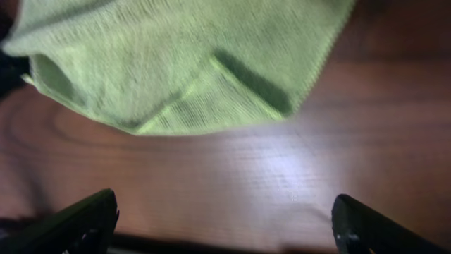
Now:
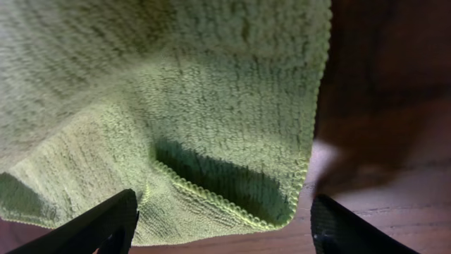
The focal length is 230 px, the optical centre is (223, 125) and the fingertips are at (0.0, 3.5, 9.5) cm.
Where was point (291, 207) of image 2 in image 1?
[295, 108]
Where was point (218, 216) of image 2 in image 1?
[247, 105]
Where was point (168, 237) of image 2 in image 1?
[193, 127]
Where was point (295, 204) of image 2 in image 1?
[297, 108]
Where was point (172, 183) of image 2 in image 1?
[224, 78]
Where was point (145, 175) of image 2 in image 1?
[192, 79]
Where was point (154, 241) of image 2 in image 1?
[180, 129]
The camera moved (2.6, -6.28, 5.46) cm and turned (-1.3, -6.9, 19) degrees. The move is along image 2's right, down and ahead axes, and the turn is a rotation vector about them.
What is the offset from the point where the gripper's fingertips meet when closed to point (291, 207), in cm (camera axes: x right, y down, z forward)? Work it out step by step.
In image 1: (295, 108)
Lens distortion: small
With the camera's turn undone = (295, 108) rotated by (1.3, 6.9, -19) degrees = (316, 74)
Parallax in y = 74 - 207 = -133 px
Pixels from centre = 74 - 125 = -51 px
Depth = (focal length · move down - pixels from centre · move ahead) / parallax = (230 · (-6.28) - (-51) · 5.46) / (-133) = (-1444.4 - (-278.46)) / (-133) = -1165.94 / (-133) = 8.8 cm
Right of the camera = (x - centre x) · depth / focal length = (291 - 223) · 8.8 / 230 = 2.6 cm
Down from the camera = (y - centre y) · depth / focal length = (207 - 125) · 8.8 / 230 = 3.1 cm
From the fingertips = (right, down, depth) - fingertips = (2.6, 3.1, 8.8) - (0.0, 3.5, 9.5) = (2.6, -0.4, -0.7) cm
Between the fingers? maybe
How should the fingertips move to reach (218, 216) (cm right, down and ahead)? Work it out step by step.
In image 1: (247, 105)
Lens distortion: small
With the camera's turn undone = (247, 105) rotated by (1.3, 6.9, -19) degrees = (266, 88)
Parallax in y = 88 - 216 = -128 px
Pixels from centre = 88 - 125 = -37 px
Depth = (focal length · move down - pixels from centre · move ahead) / parallax = (230 · (-6.28) - (-37) · 5.46) / (-128) = (-1444.4 - (-202.02)) / (-128) = -1242.38 / (-128) = 9.7 cm
Right of the camera = (x - centre x) · depth / focal length = (218 - 223) · 9.7 / 230 = -0.2 cm
Down from the camera = (y - centre y) · depth / focal length = (216 - 125) · 9.7 / 230 = 3.8 cm
From the fingertips = (right, down, depth) - fingertips = (-0.2, 3.8, 9.7) - (0.0, 3.5, 9.5) = (-0.2, 0.3, 0.2) cm
Between the fingers? yes
